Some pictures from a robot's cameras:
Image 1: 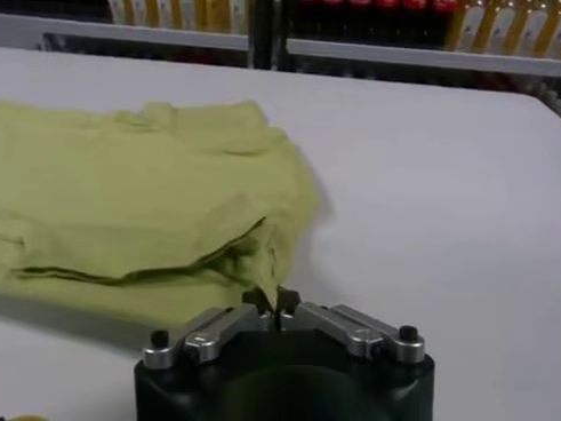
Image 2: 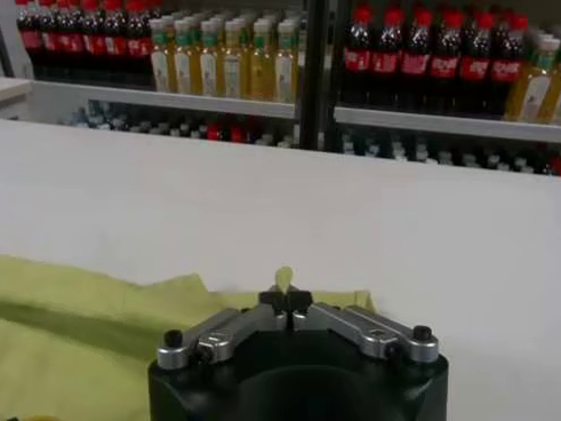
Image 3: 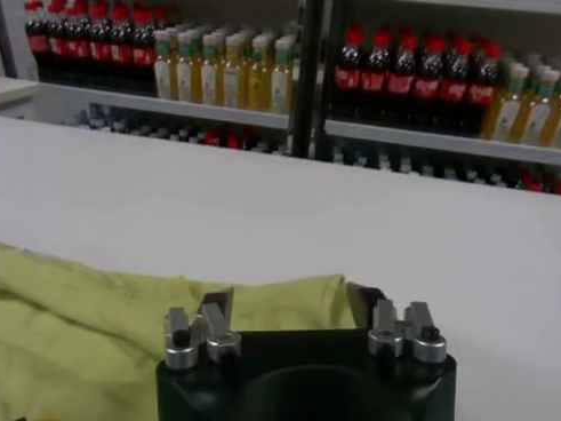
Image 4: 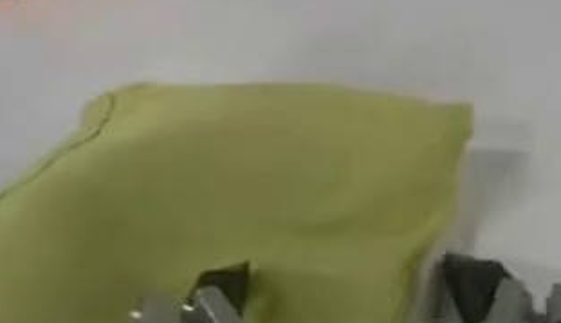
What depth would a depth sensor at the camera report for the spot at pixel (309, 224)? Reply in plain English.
The depth is 25.6 cm.
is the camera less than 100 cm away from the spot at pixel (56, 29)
Yes
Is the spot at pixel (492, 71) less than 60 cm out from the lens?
Yes
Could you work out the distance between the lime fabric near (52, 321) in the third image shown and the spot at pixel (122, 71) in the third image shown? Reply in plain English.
~105.9 cm
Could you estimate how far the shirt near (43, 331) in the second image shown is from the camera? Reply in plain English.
About 27.1 cm from the camera.
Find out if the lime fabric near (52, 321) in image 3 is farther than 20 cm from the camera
Yes
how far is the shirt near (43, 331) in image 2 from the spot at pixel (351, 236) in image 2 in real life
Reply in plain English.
approx 27.7 cm
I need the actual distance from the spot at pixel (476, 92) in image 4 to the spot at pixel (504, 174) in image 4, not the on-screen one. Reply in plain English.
roughly 6.8 cm
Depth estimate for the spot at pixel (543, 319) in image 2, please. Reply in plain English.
Depth: 29.7 cm.
